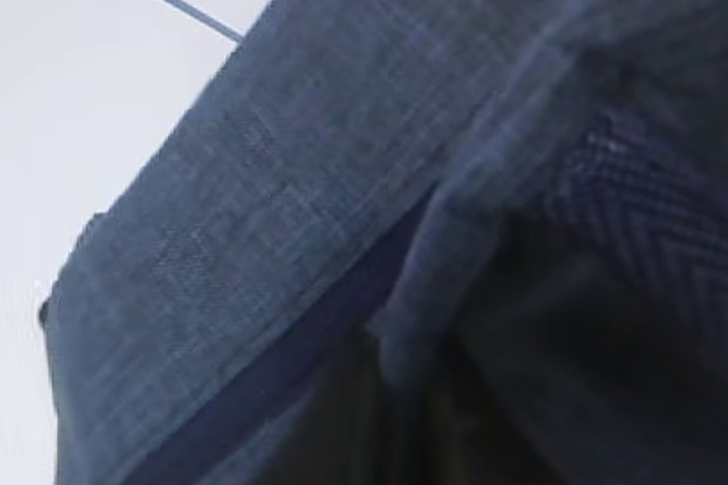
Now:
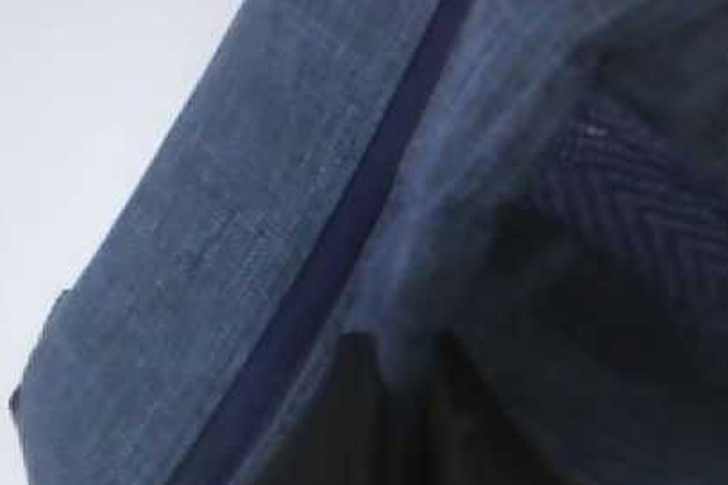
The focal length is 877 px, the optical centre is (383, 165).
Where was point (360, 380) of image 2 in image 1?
on the gripper
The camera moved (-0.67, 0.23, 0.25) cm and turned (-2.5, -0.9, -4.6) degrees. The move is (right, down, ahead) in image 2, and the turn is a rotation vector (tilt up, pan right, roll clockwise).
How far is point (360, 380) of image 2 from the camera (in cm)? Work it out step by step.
In image 1: it moves with the camera, so can't triangulate
Depth ≈ 10.1 cm
